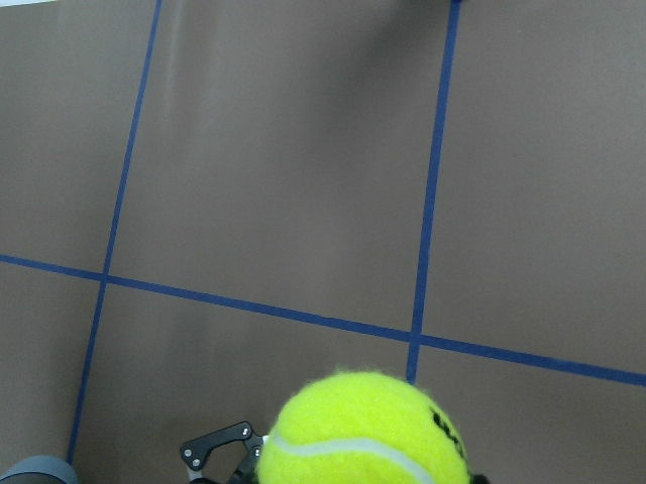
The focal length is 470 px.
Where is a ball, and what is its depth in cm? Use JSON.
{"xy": [359, 428], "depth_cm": 13.8}
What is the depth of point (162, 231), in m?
0.576
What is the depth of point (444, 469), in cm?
13.2
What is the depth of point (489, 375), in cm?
42.0
